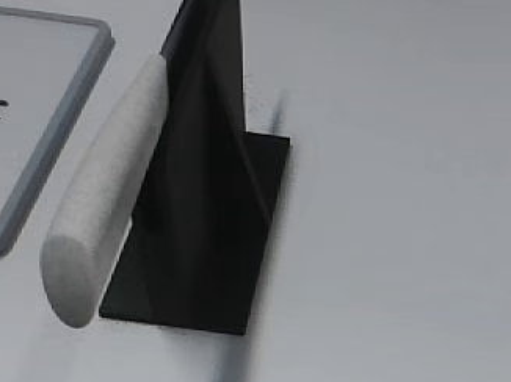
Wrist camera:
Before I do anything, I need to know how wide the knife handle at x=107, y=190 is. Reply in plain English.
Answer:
A gripper closing on the knife handle at x=107, y=190 needs an opening of about 0.9 in.
